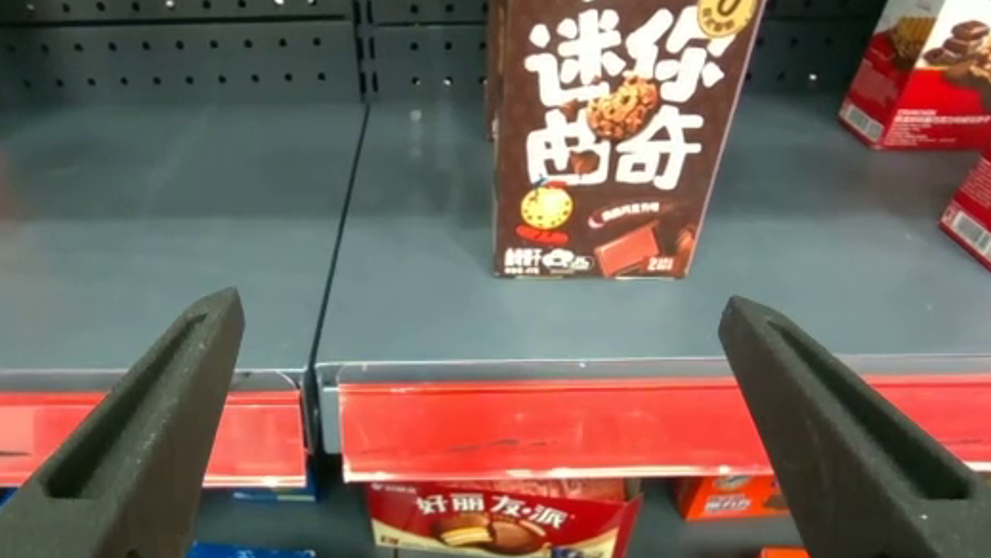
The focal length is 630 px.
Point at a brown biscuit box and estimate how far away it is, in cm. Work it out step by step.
Pixel: (617, 130)
Edge pixels: (499, 131), (726, 131)
Apparent size = 726 - 499 = 227 px
Physical size ≈ 9.1 cm
Depth = focal length * physical size / apparent size = 630 * 9.1 / 227 = 25.3 cm
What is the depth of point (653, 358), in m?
0.25
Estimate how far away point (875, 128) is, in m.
0.39
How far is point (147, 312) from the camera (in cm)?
28.4
